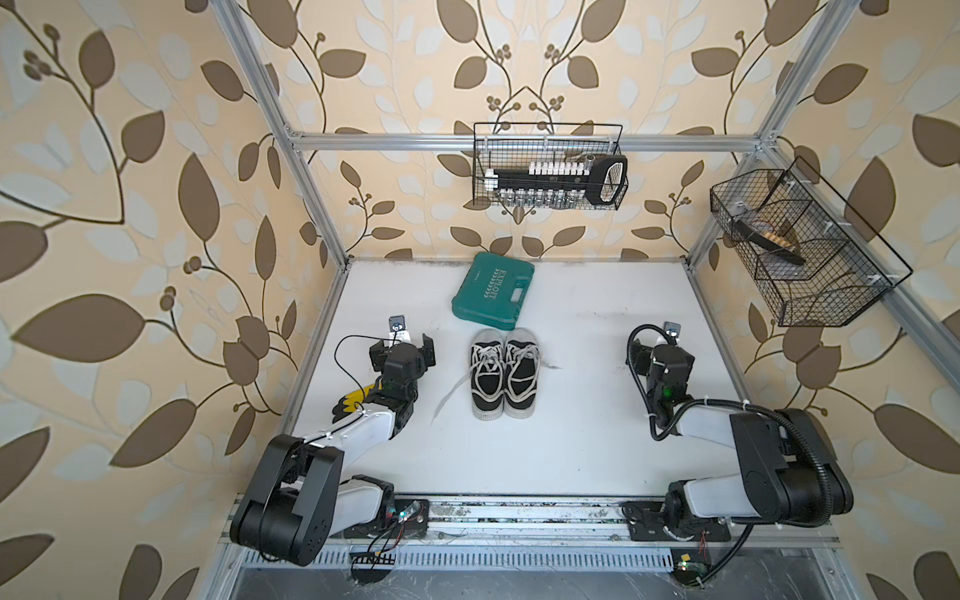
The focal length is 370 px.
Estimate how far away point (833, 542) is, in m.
0.745
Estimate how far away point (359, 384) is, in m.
0.720
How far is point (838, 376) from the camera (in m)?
0.752
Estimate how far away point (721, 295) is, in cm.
117.9
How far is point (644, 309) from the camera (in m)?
1.103
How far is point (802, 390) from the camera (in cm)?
83.4
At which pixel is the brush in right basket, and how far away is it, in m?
(762, 234), 0.761 m
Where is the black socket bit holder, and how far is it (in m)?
(600, 180), 0.856 m
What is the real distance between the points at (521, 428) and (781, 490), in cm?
52.8
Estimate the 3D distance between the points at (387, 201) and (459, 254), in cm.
27.8
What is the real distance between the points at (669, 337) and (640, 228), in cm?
49.2
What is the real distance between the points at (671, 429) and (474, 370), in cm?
44.3
